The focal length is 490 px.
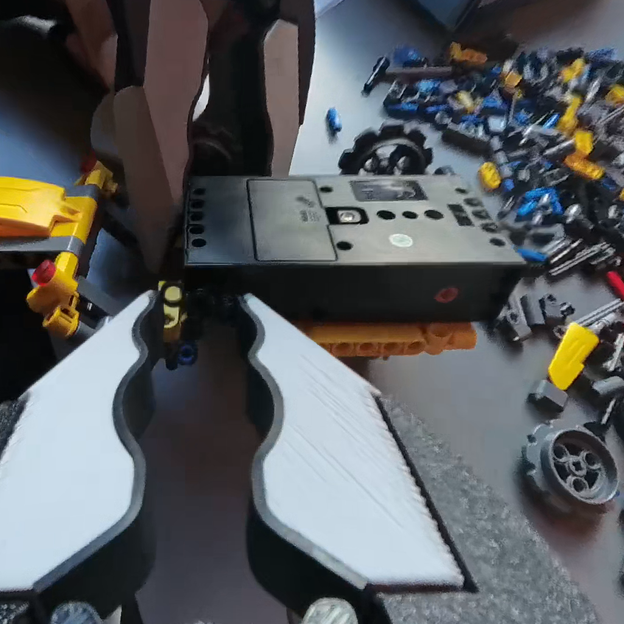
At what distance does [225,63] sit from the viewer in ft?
0.73

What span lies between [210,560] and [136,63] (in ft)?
0.56

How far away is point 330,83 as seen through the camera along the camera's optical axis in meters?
0.31

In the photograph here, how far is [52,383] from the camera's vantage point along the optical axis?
89mm

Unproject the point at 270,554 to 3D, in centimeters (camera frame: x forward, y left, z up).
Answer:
(7.1, 0.7, -3.6)

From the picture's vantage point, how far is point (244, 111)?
0.22m

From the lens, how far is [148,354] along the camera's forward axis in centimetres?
10.3

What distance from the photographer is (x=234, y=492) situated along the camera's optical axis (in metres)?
0.18

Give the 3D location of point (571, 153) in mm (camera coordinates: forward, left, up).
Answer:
(324, -139, 87)

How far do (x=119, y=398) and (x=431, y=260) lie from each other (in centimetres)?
11.1

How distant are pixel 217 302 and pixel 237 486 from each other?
8.0cm

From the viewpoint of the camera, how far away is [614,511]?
23.5 centimetres

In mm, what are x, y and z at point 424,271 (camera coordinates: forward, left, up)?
(166, -32, 12)

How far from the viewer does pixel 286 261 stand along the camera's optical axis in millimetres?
155

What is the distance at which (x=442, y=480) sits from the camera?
8.3 cm
